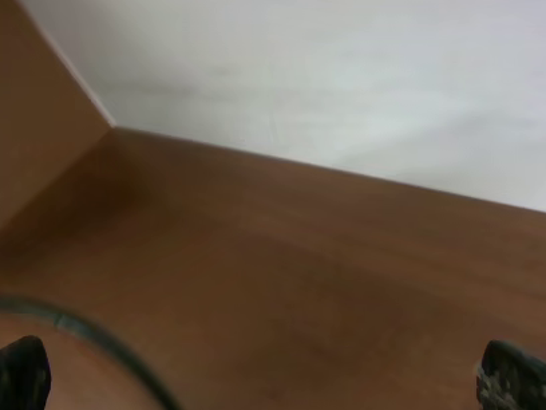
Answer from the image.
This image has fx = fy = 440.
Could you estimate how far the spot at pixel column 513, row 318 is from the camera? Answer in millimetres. It's roughly 431 mm from the lens.
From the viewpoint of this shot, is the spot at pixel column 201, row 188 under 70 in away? yes
